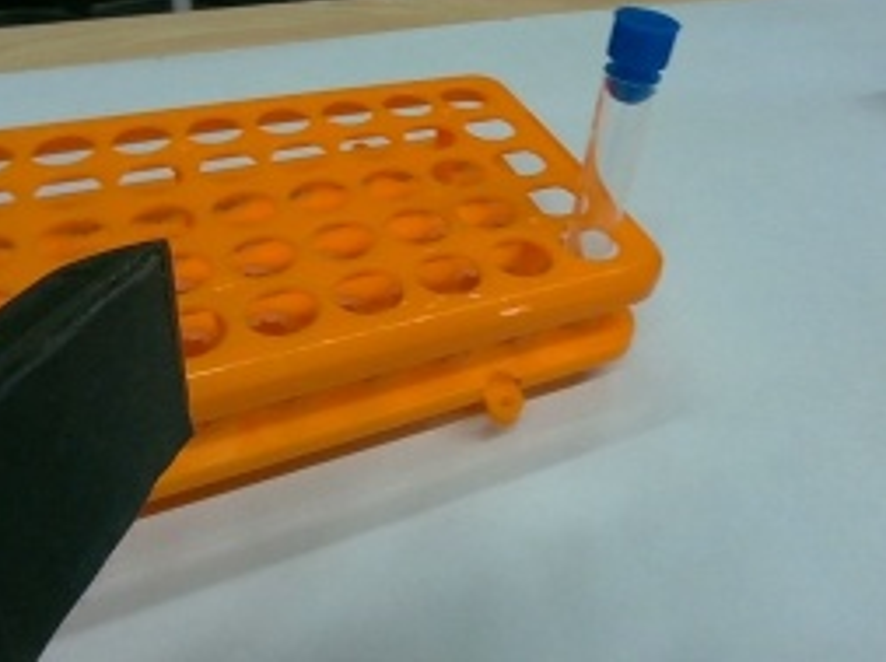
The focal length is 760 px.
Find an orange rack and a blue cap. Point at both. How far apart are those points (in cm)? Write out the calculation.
Orange rack: pixel (393, 302), depth ≈ 19.9 cm
Blue cap: pixel (646, 29), depth ≈ 18.0 cm
Gap in the image plane ≈ 9.1 cm
Depth gap = 19.9 - 18.0 = 1.9 cm
Straight-line distance = √(gap in the image plane² + depth gap²) = √(9.1² + 1.9²) = 9.3 cm
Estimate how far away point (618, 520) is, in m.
0.21
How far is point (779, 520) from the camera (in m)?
0.21
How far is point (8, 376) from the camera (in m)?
0.06
